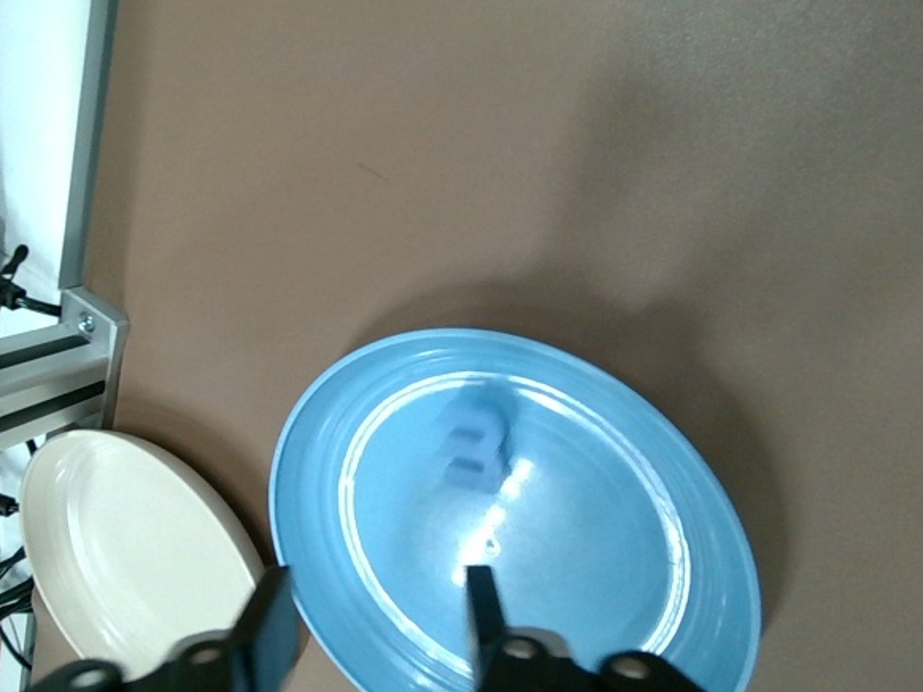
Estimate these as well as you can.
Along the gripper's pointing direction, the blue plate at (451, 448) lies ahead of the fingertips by 8.9 cm.
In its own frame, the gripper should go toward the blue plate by 2.5 cm to the right and 1.8 cm up.
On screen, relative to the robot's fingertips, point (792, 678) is lower.
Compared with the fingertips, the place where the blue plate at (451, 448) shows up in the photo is higher.
